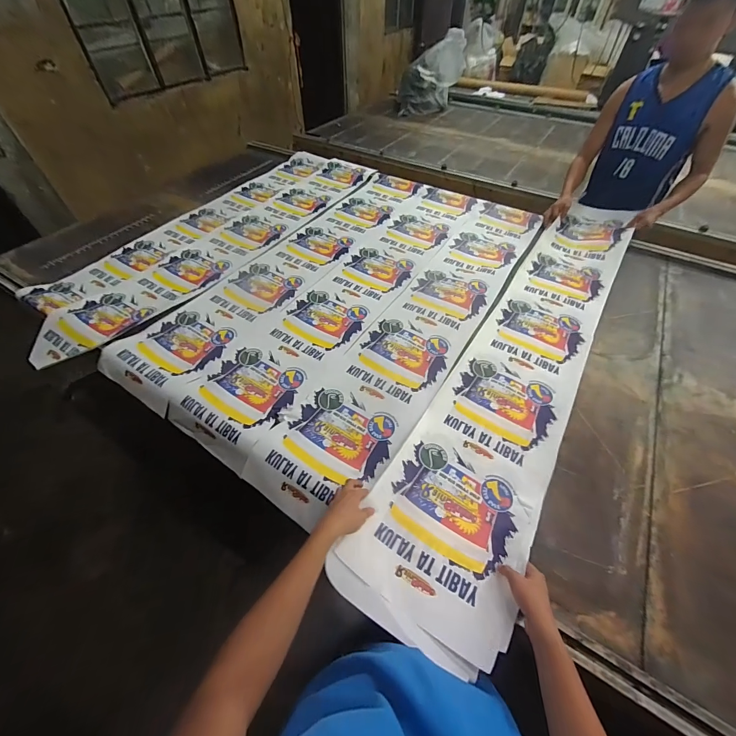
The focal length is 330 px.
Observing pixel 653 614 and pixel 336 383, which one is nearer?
pixel 653 614

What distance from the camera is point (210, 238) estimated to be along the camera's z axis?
1.473 meters

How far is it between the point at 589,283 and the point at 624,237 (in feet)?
1.126

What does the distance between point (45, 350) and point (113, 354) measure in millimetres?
278

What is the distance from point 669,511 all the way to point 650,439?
0.203 m

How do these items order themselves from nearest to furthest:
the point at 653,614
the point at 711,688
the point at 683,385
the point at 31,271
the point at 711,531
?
the point at 711,688 < the point at 653,614 < the point at 711,531 < the point at 683,385 < the point at 31,271

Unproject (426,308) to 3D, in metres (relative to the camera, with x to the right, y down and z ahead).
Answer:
(0.215, -0.219, 1.198)

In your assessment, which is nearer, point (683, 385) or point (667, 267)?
point (683, 385)

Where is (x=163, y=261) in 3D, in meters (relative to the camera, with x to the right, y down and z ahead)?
(-0.860, -0.449, 1.366)

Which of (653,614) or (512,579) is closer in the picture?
(512,579)

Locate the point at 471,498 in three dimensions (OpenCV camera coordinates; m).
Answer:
(0.245, 0.308, 0.770)

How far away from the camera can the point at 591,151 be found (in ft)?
5.462

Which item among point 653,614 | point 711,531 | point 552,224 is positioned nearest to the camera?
point 653,614

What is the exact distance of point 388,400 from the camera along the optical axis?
37.41 inches

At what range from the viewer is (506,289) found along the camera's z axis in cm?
129.1

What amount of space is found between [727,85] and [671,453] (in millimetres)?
1607

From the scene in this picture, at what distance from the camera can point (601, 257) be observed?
4.676ft

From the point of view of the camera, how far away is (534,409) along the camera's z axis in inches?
36.76

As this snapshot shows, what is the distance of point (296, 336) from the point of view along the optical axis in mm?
1108

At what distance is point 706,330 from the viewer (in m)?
1.188

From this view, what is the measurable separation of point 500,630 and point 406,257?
127.8 centimetres

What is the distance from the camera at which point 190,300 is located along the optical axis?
1213 mm

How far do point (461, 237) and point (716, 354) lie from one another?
40.89 inches
